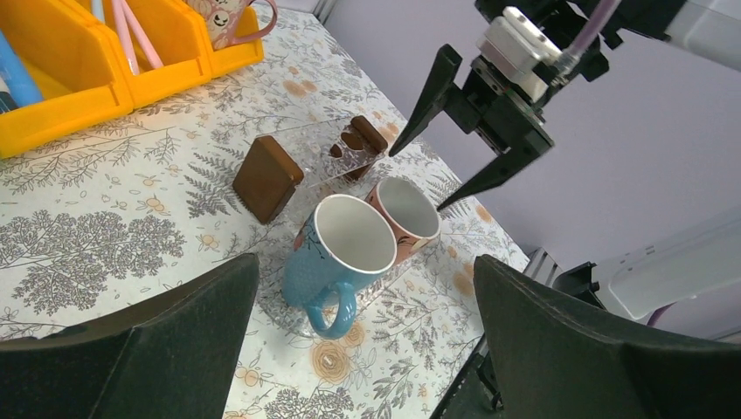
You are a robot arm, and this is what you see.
Question: Before grasping the blue mug near (335,268), does the gripper need to go left? Return a boolean.
Answer: true

Question: What's the spacing between the jaw tips and the pink mug near (225,24) (inches)?
Answer: 17.7 inches in a straight line.

Question: Determine the left-right offset of the handle near (330,332) from the fingertips. Measure in inches.
Answer: For the handle near (330,332): 1.2 inches left.

Question: On which side, left or right, of the fingers is the yellow bin near (63,50)?
Answer: The yellow bin near (63,50)? left.

